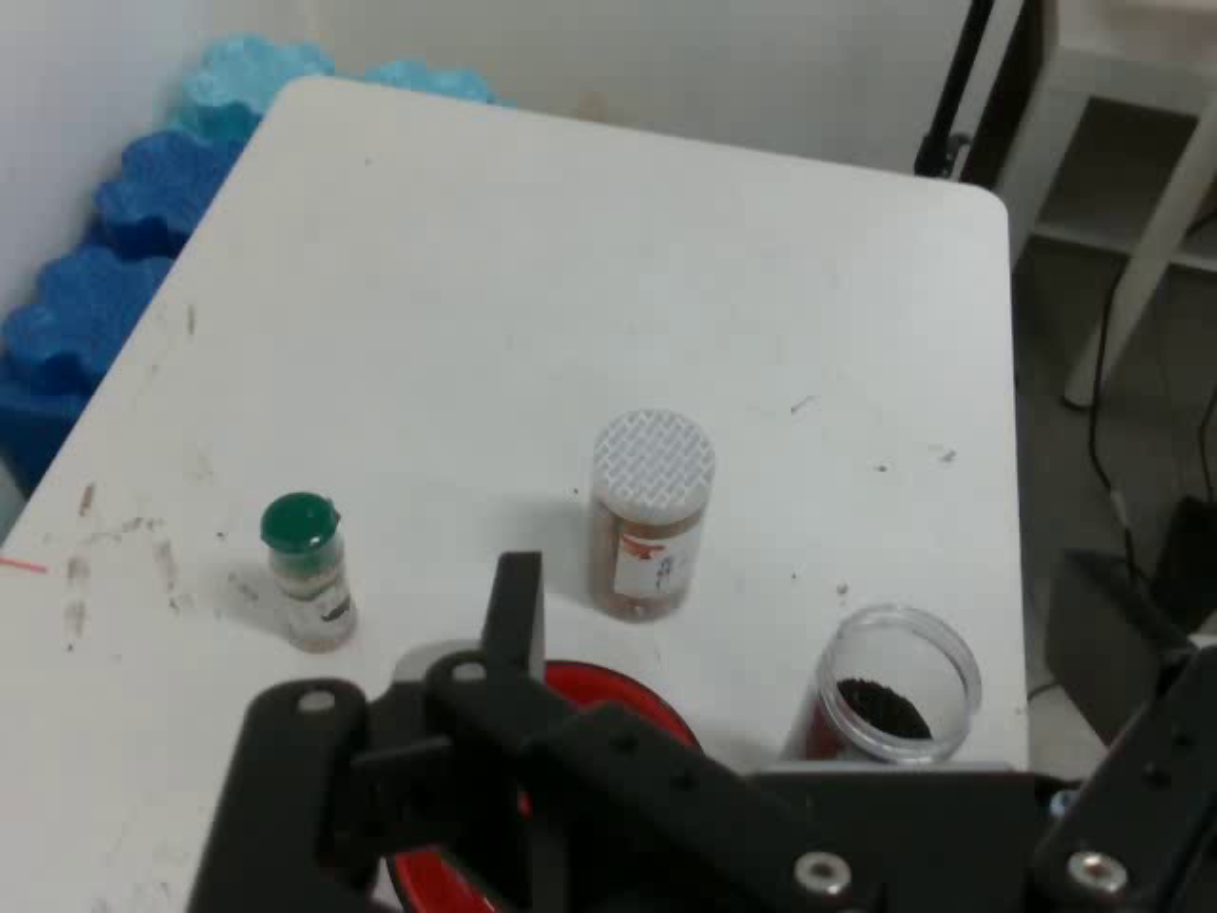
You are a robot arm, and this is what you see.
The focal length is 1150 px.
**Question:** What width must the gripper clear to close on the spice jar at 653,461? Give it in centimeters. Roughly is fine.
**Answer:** About 6 centimeters.

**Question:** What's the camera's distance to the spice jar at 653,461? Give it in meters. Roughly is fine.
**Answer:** About 0.59 meters.

